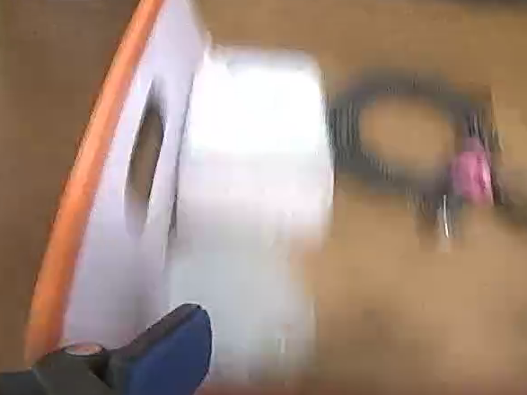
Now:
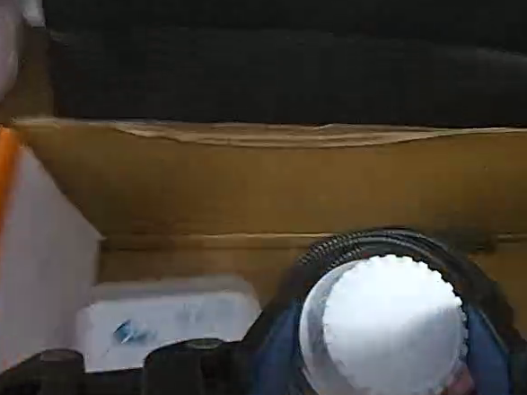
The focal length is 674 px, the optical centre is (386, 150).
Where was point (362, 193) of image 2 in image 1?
[400, 40]
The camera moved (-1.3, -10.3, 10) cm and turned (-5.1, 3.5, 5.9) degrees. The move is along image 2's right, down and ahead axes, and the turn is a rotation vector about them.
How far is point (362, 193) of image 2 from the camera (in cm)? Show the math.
In image 1: (400, 40)
Lens distortion: small
Without the rotation = (400, 40) rotated by (5.1, -3.5, -5.9) degrees = (344, -21)
Parallax in y = -21 − 193 = -214 px
Pixels from centre = -21 − 150 = -171 px
Depth = (focal length × move down − pixels from centre × move ahead) ÷ parallax = (674 × (-10.3) − (-171) × 10) ÷ (-214) = (-6942.2 − (-1710)) ÷ (-214) = -5232.2 ÷ (-214) = 24.4 cm
